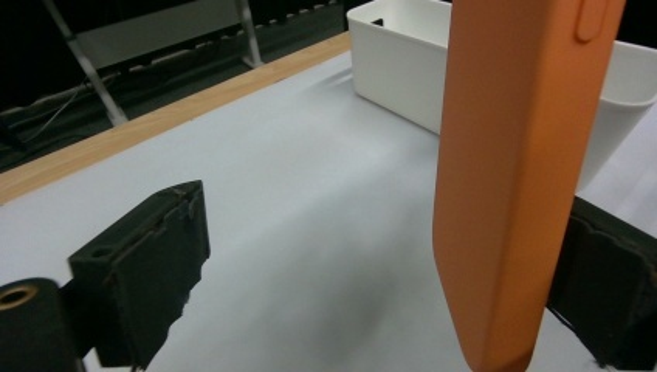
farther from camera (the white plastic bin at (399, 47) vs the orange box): The white plastic bin
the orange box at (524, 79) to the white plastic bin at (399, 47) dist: 285 millimetres
